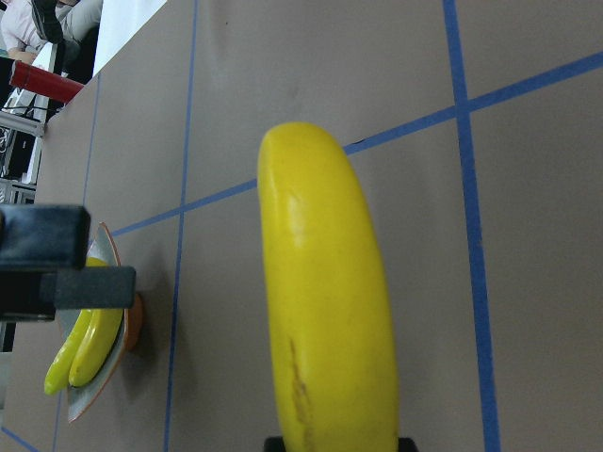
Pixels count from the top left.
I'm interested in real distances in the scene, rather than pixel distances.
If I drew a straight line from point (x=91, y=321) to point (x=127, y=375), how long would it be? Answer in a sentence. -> The segment joining point (x=91, y=321) and point (x=127, y=375) has a length of 9.6 cm.
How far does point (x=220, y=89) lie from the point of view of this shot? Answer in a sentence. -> Relative to the camera, point (x=220, y=89) sits at a depth of 57.5 cm.
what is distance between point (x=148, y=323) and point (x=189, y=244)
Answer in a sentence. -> The straight-line distance between point (x=148, y=323) and point (x=189, y=244) is 14.1 cm.
